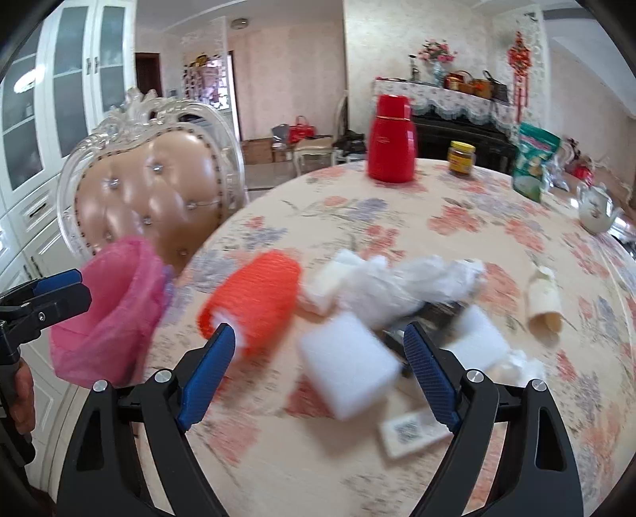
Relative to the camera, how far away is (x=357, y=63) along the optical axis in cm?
194.2

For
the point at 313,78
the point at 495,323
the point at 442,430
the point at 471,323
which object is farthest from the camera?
the point at 313,78

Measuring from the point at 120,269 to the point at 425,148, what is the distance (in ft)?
7.957

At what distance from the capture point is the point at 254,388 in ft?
0.656

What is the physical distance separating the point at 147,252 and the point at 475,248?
51.4 cm

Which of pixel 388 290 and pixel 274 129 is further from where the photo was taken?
pixel 274 129

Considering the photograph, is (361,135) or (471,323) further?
(361,135)

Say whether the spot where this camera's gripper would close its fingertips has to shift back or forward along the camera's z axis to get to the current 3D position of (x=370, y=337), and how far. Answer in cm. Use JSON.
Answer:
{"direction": "forward", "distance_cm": 4.3}

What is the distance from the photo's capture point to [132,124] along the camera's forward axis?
0.407 metres

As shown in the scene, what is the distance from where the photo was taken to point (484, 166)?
200.7 centimetres

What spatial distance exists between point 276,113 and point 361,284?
415.4 cm

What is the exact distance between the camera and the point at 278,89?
10.561 feet

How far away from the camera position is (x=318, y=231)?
16.31 inches

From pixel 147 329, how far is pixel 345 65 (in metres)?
4.132

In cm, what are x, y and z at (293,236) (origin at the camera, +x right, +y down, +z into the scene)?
(-4.4, -4.4, 40.7)

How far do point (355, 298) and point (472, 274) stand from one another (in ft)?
0.362

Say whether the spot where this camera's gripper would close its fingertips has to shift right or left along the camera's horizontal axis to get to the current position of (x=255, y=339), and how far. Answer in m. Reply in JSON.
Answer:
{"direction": "left", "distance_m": 0.056}

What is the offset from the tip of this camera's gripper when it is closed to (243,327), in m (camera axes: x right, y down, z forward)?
(-0.063, 0.017, 0.060)

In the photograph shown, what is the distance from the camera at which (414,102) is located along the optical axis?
185.4 cm

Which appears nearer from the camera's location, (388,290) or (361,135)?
(388,290)

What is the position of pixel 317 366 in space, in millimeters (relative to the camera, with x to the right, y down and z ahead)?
(-2, 72, 159)

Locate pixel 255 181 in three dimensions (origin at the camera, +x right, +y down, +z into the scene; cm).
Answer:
(-86.9, -110.4, 312.7)

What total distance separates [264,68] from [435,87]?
2803 millimetres

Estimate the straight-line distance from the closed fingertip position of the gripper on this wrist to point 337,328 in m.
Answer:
0.054

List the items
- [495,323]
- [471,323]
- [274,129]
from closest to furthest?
[471,323] < [495,323] < [274,129]

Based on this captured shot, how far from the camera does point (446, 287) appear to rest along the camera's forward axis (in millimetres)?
195

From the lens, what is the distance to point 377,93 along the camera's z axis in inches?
73.15
